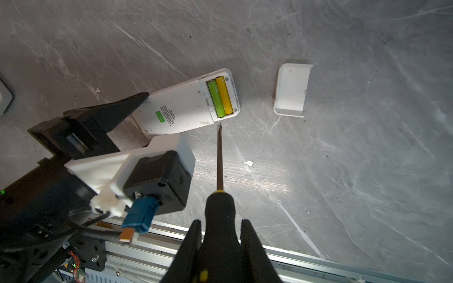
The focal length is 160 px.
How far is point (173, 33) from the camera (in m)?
0.207
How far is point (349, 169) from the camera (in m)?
0.203
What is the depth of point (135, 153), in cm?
11.2
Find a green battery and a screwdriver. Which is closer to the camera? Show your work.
Green battery: at (211, 83), depth: about 18.2 cm
Screwdriver: at (220, 256), depth: about 6.7 cm
Compare the depths: 6.7 < 18.2
Answer: screwdriver
